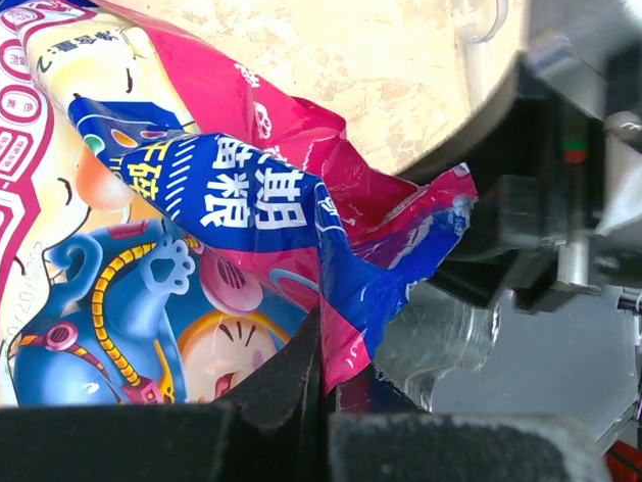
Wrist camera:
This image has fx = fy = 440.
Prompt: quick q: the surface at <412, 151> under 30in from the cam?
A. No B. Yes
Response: B. Yes

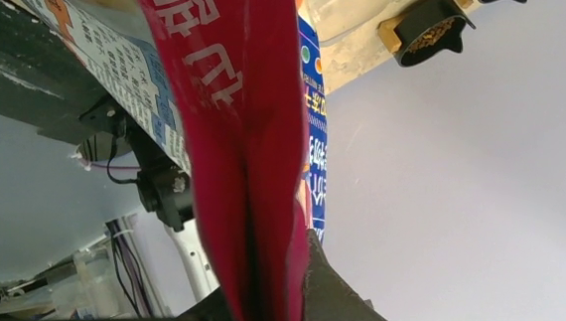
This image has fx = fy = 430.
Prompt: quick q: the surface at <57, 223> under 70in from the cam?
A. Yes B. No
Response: A. Yes

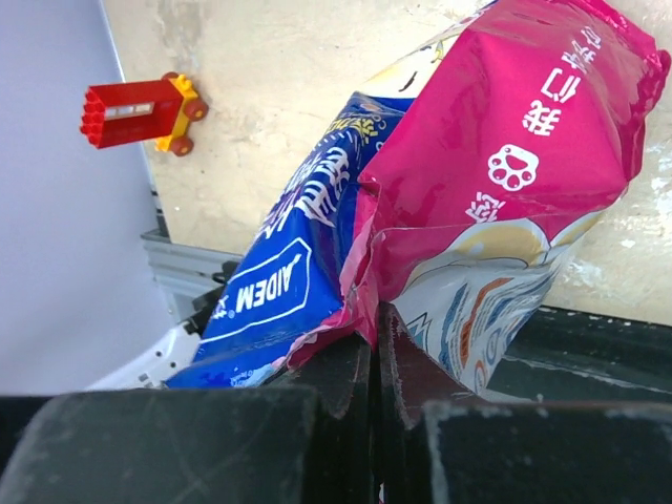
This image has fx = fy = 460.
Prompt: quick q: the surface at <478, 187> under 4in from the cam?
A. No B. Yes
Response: A. No

